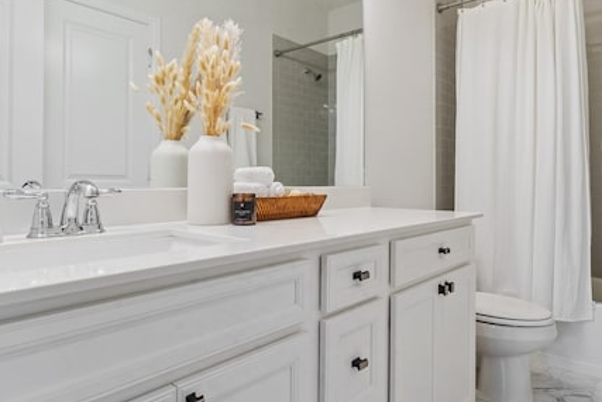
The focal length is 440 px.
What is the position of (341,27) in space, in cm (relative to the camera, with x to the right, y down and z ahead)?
(18, -77, 189)

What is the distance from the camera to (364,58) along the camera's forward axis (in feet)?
6.47

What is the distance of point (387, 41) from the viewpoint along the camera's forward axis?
2120 mm

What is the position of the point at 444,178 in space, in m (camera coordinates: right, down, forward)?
(0.91, -0.14, 2.70)

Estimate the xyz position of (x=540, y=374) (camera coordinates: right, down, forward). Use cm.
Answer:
(124, 89, 226)

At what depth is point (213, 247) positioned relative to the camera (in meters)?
0.86

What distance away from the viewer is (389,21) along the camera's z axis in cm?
213

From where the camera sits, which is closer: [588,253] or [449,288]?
[449,288]

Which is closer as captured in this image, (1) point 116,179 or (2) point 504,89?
(1) point 116,179

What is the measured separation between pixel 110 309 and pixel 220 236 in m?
0.41

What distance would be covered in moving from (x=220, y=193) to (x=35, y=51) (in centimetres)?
56

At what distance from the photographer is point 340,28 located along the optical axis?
6.19 feet

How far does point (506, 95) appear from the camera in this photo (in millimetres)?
2357

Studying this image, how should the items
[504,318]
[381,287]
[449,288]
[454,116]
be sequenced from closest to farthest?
[381,287], [449,288], [504,318], [454,116]

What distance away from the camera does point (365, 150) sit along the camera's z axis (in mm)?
2009

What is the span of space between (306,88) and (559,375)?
1915 millimetres

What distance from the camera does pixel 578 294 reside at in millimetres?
2167

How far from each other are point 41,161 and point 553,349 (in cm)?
246

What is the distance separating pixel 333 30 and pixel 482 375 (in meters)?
1.68

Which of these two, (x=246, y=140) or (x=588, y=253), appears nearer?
(x=246, y=140)

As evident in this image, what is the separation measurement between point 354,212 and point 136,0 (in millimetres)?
1063

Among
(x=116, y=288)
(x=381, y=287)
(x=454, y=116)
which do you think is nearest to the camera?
(x=116, y=288)

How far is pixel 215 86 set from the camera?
1231 millimetres
